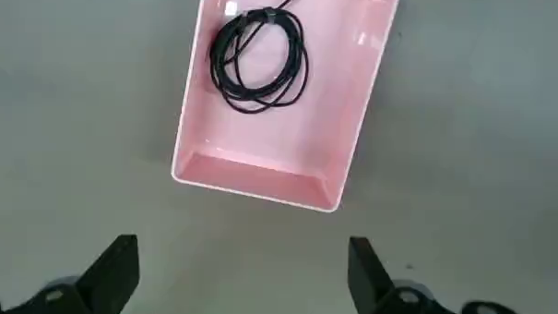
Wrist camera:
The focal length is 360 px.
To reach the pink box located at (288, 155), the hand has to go right.
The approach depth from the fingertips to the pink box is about 439 mm.
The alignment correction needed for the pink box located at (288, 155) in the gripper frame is 40 mm right and 54 mm down.
